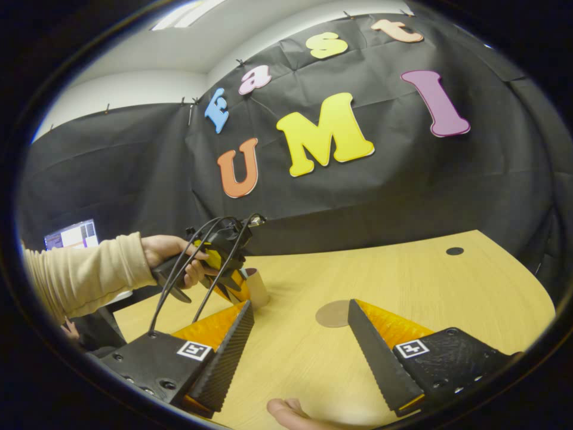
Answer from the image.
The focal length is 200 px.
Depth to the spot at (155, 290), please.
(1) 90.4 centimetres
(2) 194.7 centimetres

1

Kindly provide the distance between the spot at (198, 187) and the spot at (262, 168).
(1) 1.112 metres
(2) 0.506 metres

2

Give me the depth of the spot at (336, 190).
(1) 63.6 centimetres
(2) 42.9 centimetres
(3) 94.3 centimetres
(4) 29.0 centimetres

1

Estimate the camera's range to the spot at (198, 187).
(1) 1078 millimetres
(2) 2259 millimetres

1

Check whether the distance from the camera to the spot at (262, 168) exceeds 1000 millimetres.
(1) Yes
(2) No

2

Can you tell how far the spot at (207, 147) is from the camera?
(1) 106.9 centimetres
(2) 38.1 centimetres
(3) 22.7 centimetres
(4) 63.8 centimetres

1

